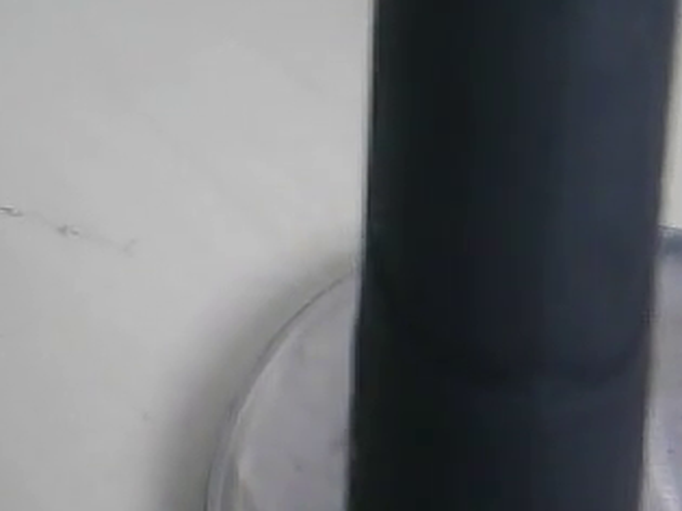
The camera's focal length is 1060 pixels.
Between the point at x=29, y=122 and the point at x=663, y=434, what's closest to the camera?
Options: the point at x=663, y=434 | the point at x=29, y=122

the point at x=663, y=434

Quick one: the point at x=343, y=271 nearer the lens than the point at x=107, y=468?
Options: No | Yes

No

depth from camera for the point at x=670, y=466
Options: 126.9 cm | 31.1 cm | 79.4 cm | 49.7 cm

31.1 cm

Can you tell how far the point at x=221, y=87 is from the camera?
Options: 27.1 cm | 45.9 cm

45.9 cm

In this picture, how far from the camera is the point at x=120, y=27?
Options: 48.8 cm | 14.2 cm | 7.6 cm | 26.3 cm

48.8 cm

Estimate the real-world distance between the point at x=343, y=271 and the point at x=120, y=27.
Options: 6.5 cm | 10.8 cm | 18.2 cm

18.2 cm

